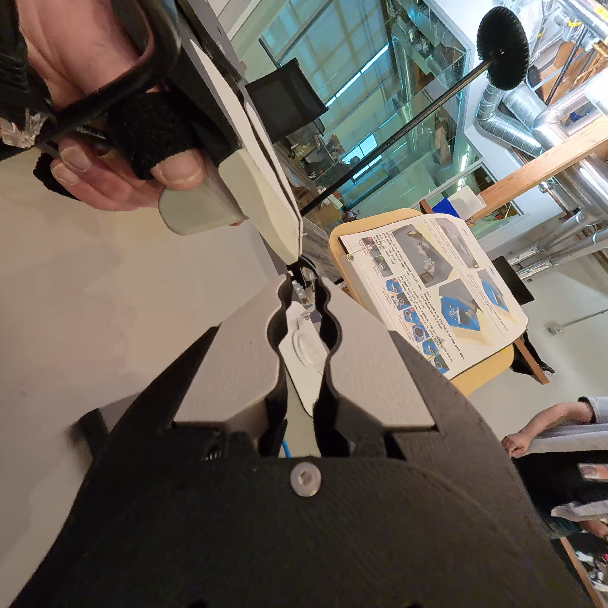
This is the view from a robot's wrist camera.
Which is closer: the point at (351,41), the point at (584,370)?
Answer: point at (584,370)
Give me the range from the camera to the point at (436,228). Give it in meters.
Answer: 0.51
Tell me by how much the point at (578,73) is farther from the camera than the point at (412,416). Give it in meters.
Answer: 2.50
which one is more distant the point at (79,103) or the point at (397,22)
Answer: point at (397,22)
Roughly how far is the point at (436,228) from the point at (412,416) in the actual scene? Give it in meters.
Answer: 0.53
If you stretched a string from the point at (351,41) straight to the point at (578,73), how long would it be? Give it in meters.
Answer: 4.05
Measure how far the point at (584,370) and the point at (397,22) are from each other. Give it in meters.
Answer: 5.99
